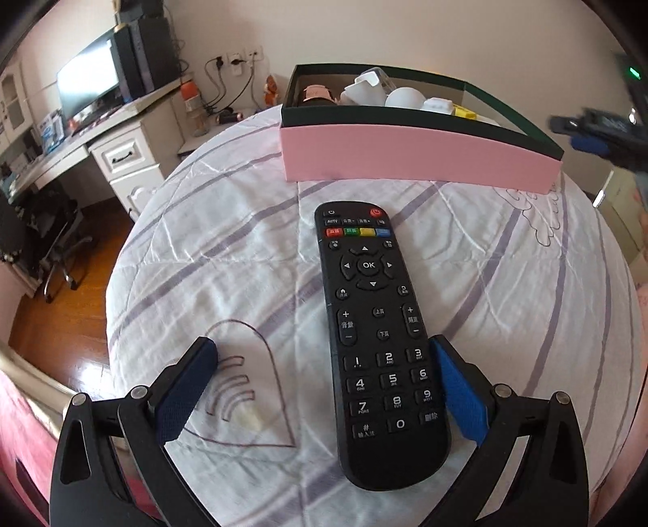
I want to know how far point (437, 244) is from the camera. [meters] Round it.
0.14

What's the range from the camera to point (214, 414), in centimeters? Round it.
9

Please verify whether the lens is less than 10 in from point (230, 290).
Yes

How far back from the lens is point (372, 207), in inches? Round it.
6

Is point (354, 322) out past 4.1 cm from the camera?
Yes

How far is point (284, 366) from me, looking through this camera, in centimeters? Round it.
10

